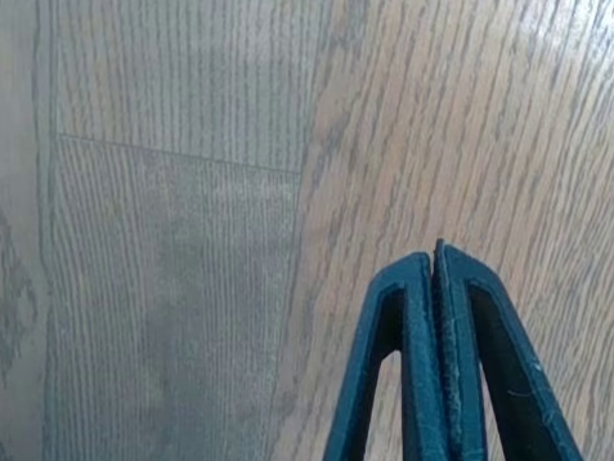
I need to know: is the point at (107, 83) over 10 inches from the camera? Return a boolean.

true

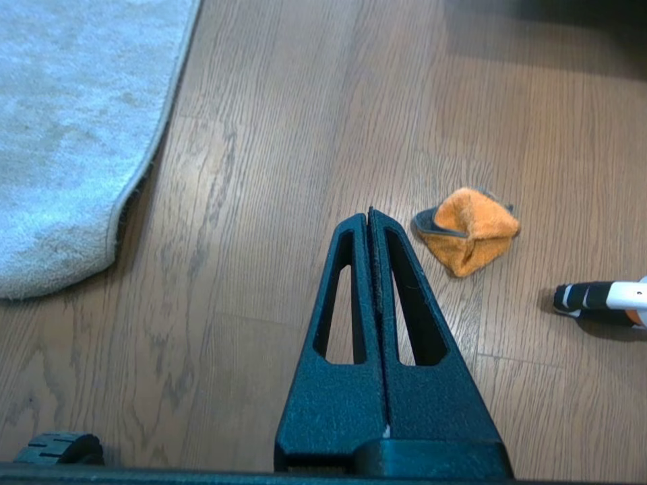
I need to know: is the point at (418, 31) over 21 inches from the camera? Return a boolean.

true

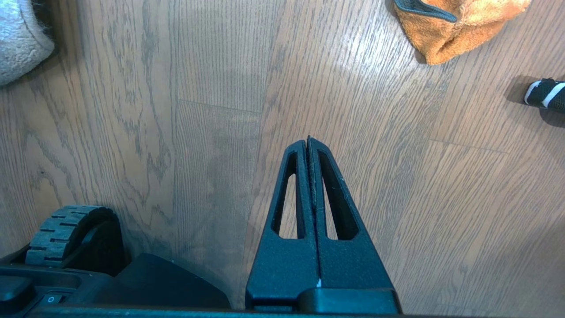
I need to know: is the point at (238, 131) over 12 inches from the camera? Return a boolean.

true

